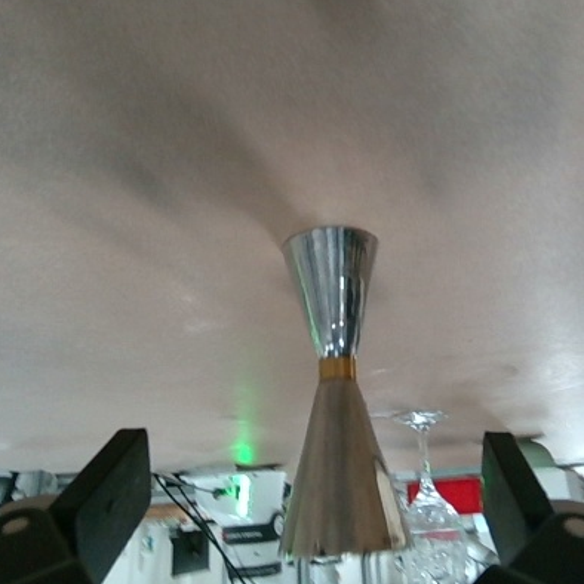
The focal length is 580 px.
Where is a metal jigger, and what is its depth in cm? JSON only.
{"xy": [344, 509], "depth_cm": 18.5}
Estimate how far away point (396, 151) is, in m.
0.180
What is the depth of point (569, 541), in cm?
10.1
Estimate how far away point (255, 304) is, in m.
0.296
